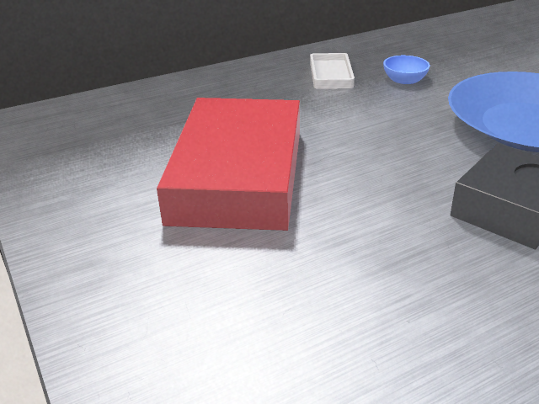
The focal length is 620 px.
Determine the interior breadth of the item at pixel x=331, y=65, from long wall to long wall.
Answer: approx. 4.1 centimeters
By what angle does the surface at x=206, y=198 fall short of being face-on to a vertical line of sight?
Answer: approx. 90 deg
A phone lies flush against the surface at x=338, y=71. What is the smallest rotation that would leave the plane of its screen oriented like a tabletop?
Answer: approx. 0 deg
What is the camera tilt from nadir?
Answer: approx. 55 deg
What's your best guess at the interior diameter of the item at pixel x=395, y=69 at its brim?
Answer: approx. 5.1 centimeters
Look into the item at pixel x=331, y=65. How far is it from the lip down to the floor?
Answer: approx. 0.8 centimeters
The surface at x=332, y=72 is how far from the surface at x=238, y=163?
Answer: approx. 28.8 centimeters
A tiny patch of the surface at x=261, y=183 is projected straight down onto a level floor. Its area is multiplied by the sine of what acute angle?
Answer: approx. 90 deg
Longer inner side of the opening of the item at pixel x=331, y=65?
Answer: approx. 7.6 centimeters
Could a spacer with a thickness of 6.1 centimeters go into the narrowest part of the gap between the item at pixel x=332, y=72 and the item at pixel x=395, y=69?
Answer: nope
